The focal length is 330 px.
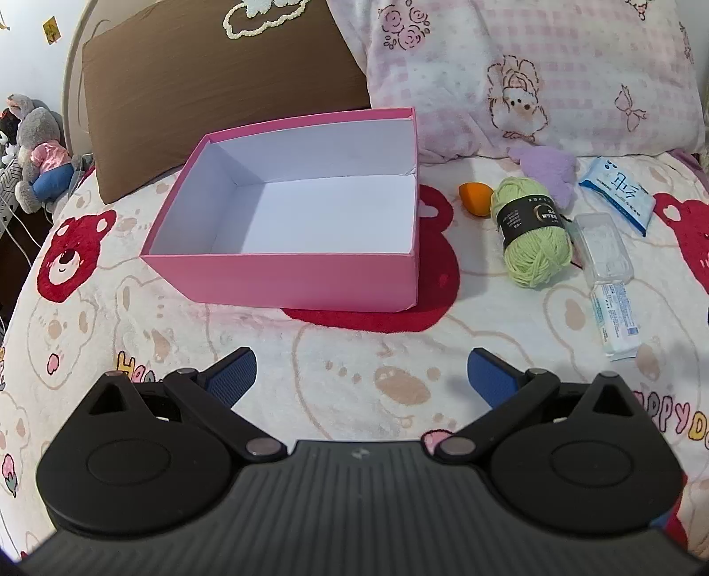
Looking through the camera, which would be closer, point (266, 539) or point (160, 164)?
point (266, 539)

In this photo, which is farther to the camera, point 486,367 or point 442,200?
point 442,200

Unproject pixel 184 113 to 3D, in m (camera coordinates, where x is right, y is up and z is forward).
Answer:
(-0.277, 0.264, 0.434)

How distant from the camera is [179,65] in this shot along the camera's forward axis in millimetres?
392

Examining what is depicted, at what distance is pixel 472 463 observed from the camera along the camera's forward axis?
0.06 m

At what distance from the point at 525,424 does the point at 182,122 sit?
1.876 ft

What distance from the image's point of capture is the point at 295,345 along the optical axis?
335mm

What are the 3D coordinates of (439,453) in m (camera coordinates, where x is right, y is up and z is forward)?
(0.017, -0.035, 0.059)

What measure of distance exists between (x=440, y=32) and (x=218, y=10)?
0.34 metres

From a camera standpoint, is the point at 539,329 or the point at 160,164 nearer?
the point at 539,329

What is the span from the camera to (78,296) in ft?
1.38

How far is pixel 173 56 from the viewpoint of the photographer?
38.4 cm

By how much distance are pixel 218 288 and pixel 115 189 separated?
38.3cm

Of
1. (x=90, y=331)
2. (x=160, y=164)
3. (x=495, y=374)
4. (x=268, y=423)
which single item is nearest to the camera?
(x=495, y=374)

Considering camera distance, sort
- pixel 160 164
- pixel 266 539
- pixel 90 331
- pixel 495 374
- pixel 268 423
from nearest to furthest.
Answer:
pixel 266 539
pixel 495 374
pixel 268 423
pixel 90 331
pixel 160 164

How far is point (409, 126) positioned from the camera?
0.35 m

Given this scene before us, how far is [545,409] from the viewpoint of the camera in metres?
0.08

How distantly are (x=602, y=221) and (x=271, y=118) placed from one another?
0.50 metres

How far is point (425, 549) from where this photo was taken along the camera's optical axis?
0.120 feet

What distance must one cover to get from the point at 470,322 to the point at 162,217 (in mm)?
365

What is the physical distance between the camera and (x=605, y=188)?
35.4 centimetres

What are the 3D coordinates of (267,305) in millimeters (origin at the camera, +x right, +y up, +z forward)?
(-96, -29, 345)

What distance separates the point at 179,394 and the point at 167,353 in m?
0.33
